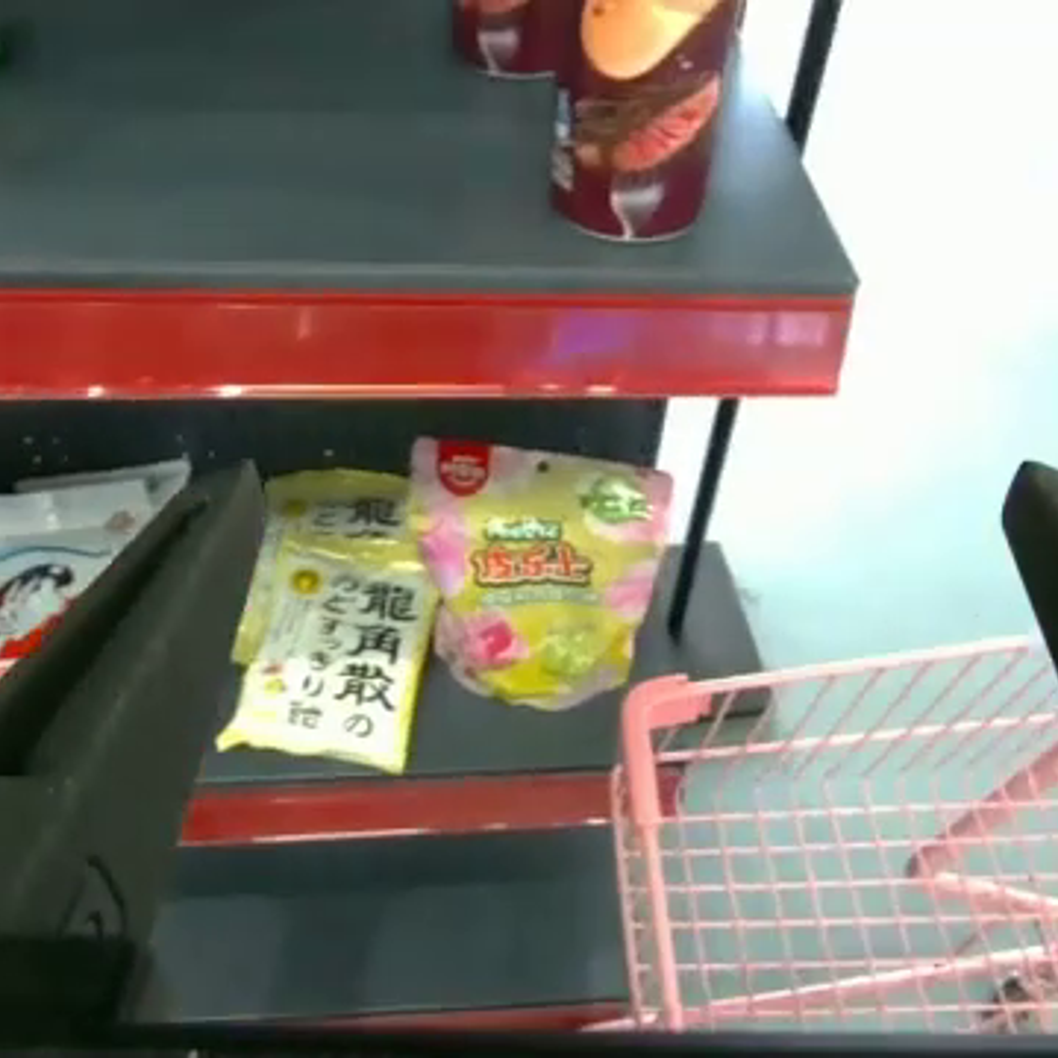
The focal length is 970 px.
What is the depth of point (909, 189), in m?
2.301
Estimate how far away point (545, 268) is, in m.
0.380
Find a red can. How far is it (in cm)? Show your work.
Location: (648, 48)
Edges: (560, 101), (717, 127)
Span in the image = √((717 - 560)² + (127 - 101)²) = 159 px
Real span ≈ 6.1 cm
Distance = focal length · real span / span in the image = 970 · 6.1 / 159 = 37.2 cm
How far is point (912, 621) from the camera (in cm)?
154.1
